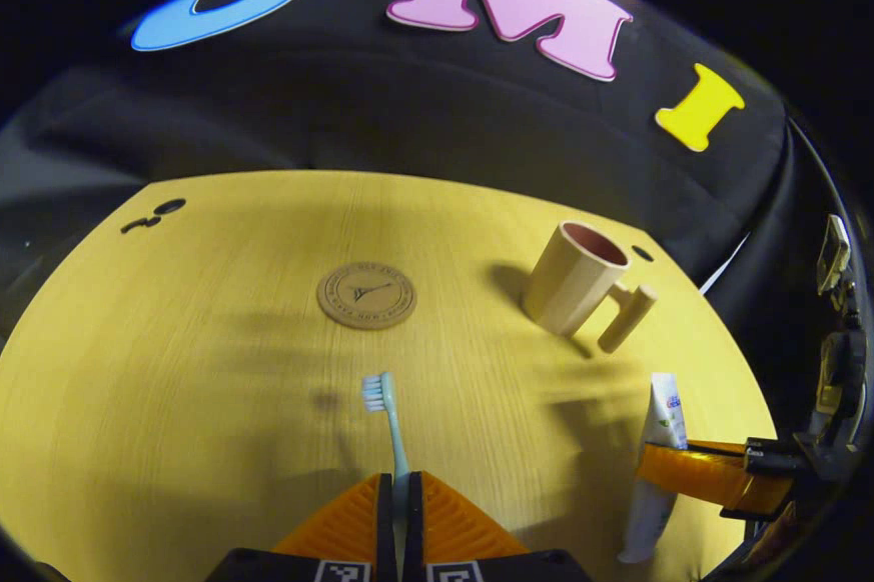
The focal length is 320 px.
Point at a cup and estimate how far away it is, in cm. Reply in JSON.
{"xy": [580, 268], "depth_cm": 23.8}
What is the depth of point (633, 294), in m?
0.22
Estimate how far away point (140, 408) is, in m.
0.18
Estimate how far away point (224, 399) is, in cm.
20.2
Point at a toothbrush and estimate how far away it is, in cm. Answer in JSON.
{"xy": [379, 388], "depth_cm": 16.7}
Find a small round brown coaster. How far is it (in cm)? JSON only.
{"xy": [366, 295], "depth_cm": 28.8}
